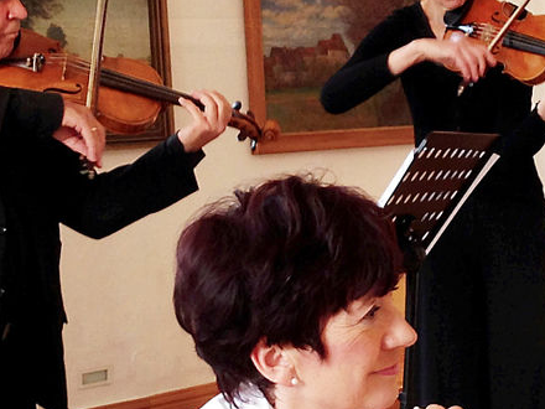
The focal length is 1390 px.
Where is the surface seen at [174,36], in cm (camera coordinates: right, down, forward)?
(-35, -60, 509)

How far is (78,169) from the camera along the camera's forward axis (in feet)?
8.96

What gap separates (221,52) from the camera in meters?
5.22

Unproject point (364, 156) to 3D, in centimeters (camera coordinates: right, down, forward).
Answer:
(38, -19, 569)

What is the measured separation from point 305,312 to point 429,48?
5.60 ft

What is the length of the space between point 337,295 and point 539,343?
1.67 m

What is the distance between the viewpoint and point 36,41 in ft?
9.17

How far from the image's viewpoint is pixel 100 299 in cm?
494

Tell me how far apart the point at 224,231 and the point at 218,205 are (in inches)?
2.4

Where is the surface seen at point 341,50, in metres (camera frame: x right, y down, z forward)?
(0.27, -0.60, 5.51)

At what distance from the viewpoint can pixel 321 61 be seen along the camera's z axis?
215 inches

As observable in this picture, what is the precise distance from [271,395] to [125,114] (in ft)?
5.27

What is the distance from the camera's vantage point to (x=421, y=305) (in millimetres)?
3060

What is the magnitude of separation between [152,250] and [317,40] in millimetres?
1059

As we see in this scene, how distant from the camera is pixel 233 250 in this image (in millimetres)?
1450

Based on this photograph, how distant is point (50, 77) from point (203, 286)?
4.53 feet

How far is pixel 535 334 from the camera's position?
3025 millimetres

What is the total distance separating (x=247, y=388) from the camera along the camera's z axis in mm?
1519
